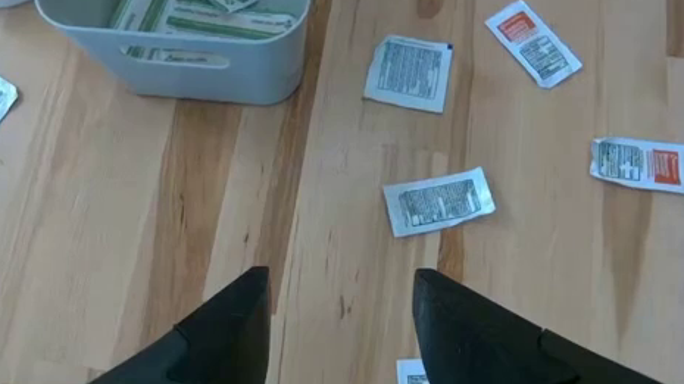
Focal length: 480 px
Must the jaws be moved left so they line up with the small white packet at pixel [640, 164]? no
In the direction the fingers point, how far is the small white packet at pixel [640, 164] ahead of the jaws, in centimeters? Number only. 18.4
